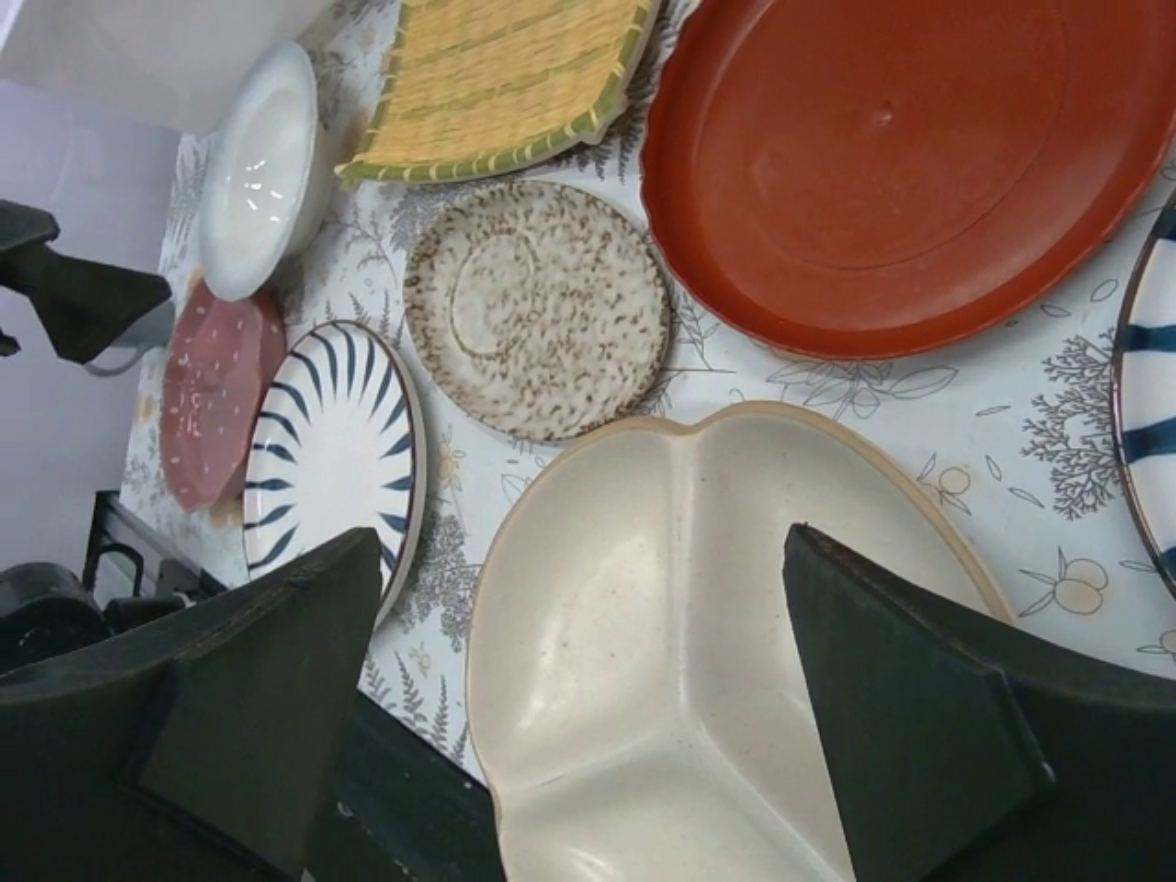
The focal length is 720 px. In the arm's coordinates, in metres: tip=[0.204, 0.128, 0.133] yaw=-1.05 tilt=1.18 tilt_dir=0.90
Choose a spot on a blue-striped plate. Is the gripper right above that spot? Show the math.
Blue-striped plate: pixel (337, 458)
Going straight down, the gripper lands at: (832, 549)
Error right in the picture ≈ -0.307 m
Error up in the picture ≈ 0.058 m
Picture right, in the arm's axes = (cos(yaw), sin(yaw)) = (cos(-1.05), sin(-1.05)) = (0.498, -0.867)
Picture up, in the arm's axes = (-sin(yaw), cos(yaw)) = (0.867, 0.498)
Move = error right × picture right + error up × picture up = -0.307 × (0.498, -0.867) + 0.058 × (0.867, 0.498) = (-0.103, 0.295) m
New position = tip + move = (0.204, 0.128) + (-0.103, 0.295) = (0.101, 0.423) m
Length of the move = √((-0.103)² + 0.295²) = 0.312 m
Lined up (within 0.02 m)? 0.312 ≥ 0.02, so no
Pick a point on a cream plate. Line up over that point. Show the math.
Cream plate: pixel (644, 726)
Going straight down, the gripper lands at: (832, 549)
Error right in the picture ≈ -0.054 m
Error up in the picture ≈ -0.059 m
Picture right, in the arm's axes = (cos(yaw), sin(yaw)) = (cos(-1.05), sin(-1.05)) = (0.498, -0.867)
Picture up, in the arm's axes = (-sin(yaw), cos(yaw)) = (0.867, 0.498)
Move = error right × picture right + error up × picture up = -0.054 × (0.498, -0.867) + (-0.059) × (0.867, 0.498) = (-0.078, 0.017) m
New position = tip + move = (0.204, 0.128) + (-0.078, 0.017) = (0.126, 0.145) m
Length of the move = √((-0.078)² + 0.017²) = 0.080 m
Lined up before moving (within 0.02 m)? 0.080 ≥ 0.02, so no
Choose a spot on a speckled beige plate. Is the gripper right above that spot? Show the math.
Speckled beige plate: pixel (537, 302)
Going straight down, the gripper lands at: (832, 549)
Error right in the picture ≈ -0.132 m
Error up in the picture ≈ 0.116 m
Picture right, in the arm's axes = (cos(yaw), sin(yaw)) = (cos(-1.05), sin(-1.05)) = (0.498, -0.867)
Picture up, in the arm's axes = (-sin(yaw), cos(yaw)) = (0.867, 0.498)
Move = error right × picture right + error up × picture up = -0.132 × (0.498, -0.867) + 0.116 × (0.867, 0.498) = (0.035, 0.172) m
New position = tip + move = (0.204, 0.128) + (0.035, 0.172) = (0.239, 0.300) m
Length of the move = √(0.035² + 0.172²) = 0.176 m
Lined up (within 0.02 m)? 0.176 ≥ 0.02, so no
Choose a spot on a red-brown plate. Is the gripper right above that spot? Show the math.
Red-brown plate: pixel (875, 175)
Going straight down, the gripper lands at: (832, 549)
Error right in the picture ≈ 0.025 m
Error up in the picture ≈ 0.123 m
Picture right, in the arm's axes = (cos(yaw), sin(yaw)) = (cos(-1.05), sin(-1.05)) = (0.498, -0.867)
Picture up, in the arm's axes = (-sin(yaw), cos(yaw)) = (0.867, 0.498)
Move = error right × picture right + error up × picture up = 0.025 × (0.498, -0.867) + 0.123 × (0.867, 0.498) = (0.119, 0.040) m
New position = tip + move = (0.204, 0.128) + (0.119, 0.040) = (0.323, 0.168) m
Length of the move = √(0.119² + 0.040²) = 0.126 m
Lined up (within 0.02 m)? 0.126 ≥ 0.02, so no
